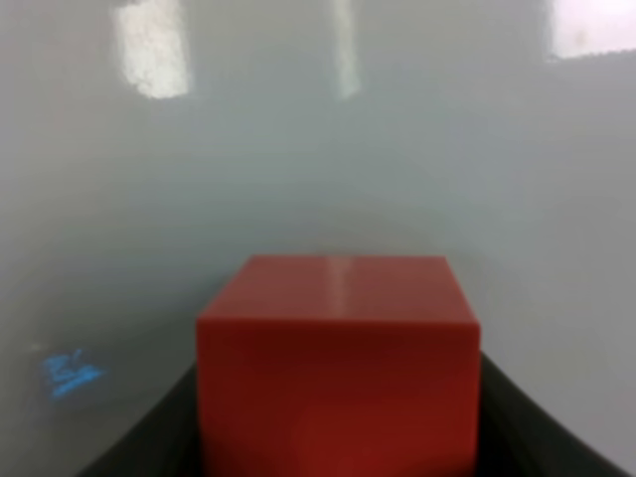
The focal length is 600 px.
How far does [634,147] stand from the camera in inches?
15.96
